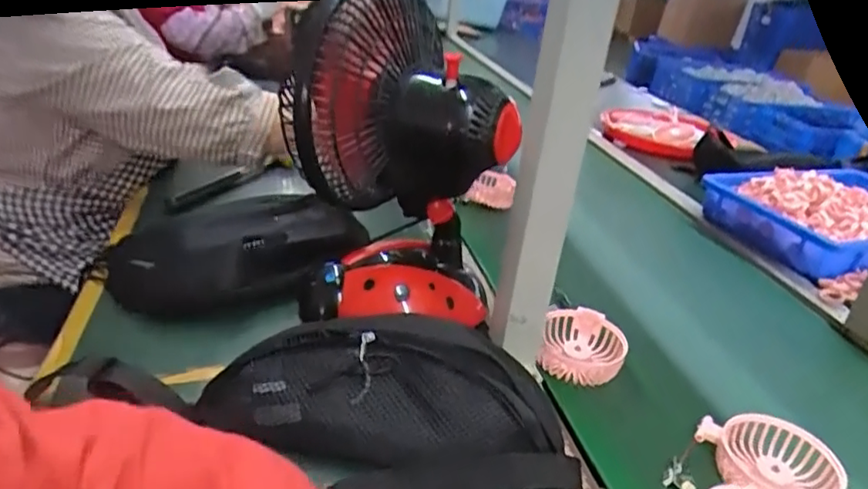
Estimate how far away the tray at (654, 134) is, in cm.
134.4
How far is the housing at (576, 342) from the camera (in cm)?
61.5
